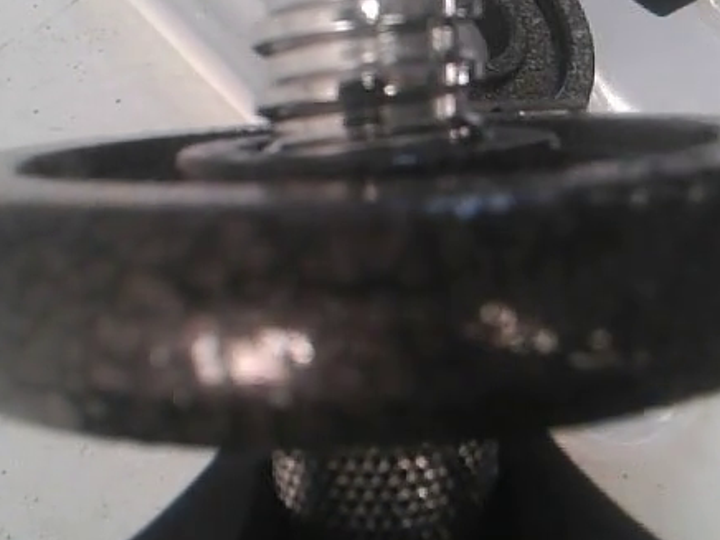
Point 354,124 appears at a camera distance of 0.082 m.
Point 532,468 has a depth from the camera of 0.090 m.
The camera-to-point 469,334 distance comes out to 0.067 m.
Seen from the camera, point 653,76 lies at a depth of 0.280 m.
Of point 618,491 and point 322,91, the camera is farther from point 618,491.
